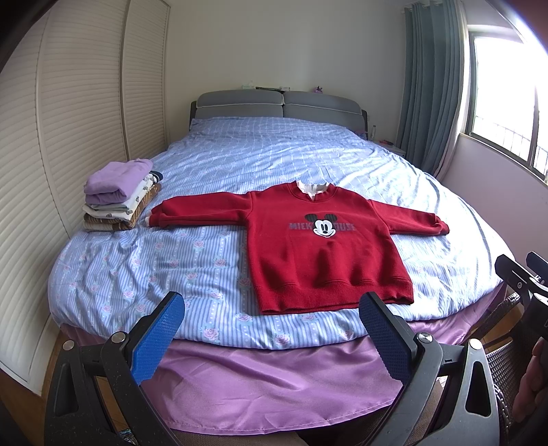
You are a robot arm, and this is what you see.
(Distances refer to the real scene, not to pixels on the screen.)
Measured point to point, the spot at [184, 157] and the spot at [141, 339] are 1.029 meters apart.
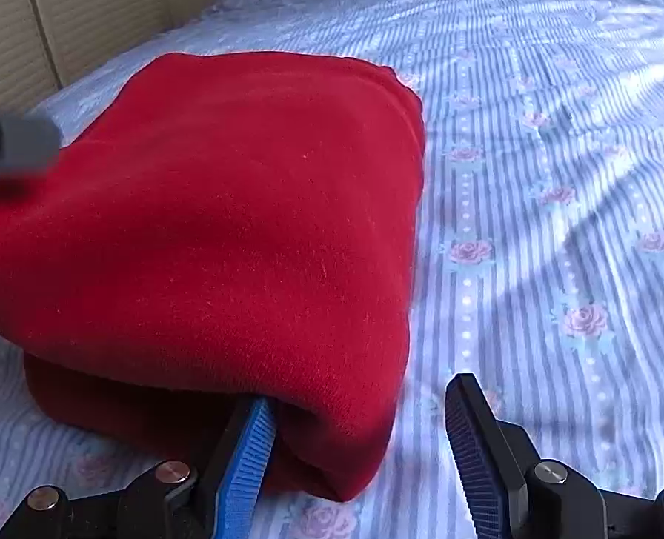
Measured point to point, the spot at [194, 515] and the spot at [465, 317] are 0.136 meters apart.
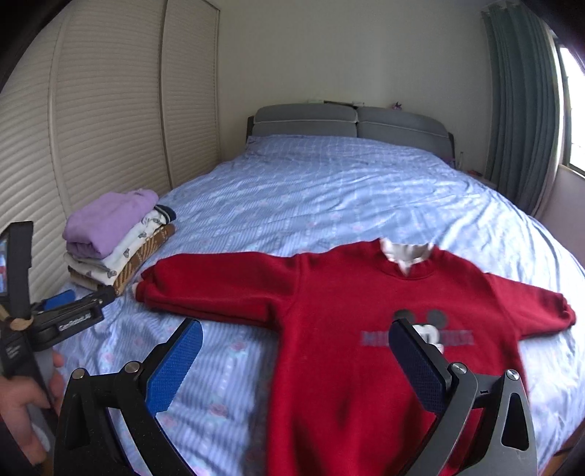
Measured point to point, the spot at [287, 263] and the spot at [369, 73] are 2.228 meters apart.
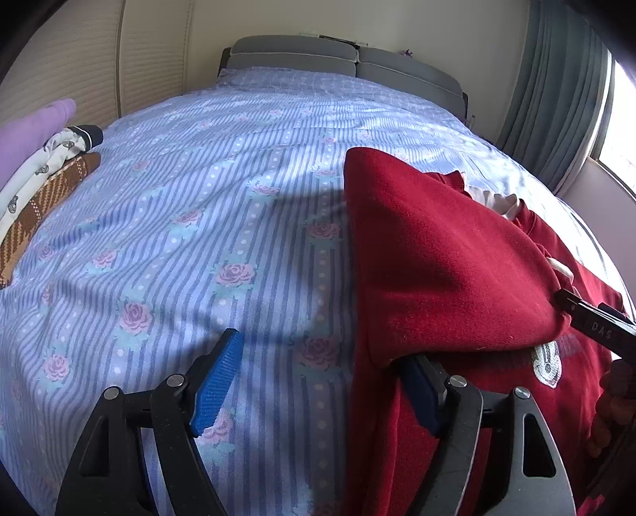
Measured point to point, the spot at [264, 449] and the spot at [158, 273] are 0.112 meters apart.
